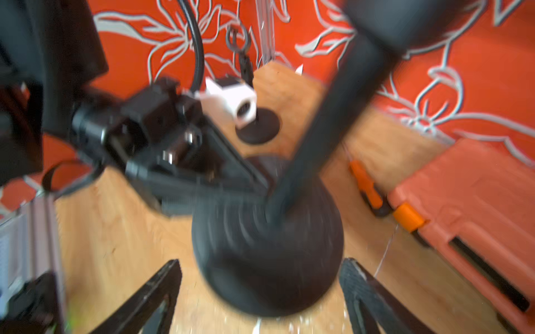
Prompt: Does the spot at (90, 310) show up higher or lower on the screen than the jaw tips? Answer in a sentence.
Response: The spot at (90, 310) is lower in the picture.

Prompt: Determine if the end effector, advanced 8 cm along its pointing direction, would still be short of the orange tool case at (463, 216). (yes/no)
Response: Yes

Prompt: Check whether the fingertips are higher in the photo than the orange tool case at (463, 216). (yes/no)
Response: No.

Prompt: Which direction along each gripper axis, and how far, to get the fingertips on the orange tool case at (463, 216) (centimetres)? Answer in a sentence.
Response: In gripper coordinates, the offset from the fingertips to the orange tool case at (463, 216) is 28.0 cm right, 9.2 cm down and 14.2 cm forward.

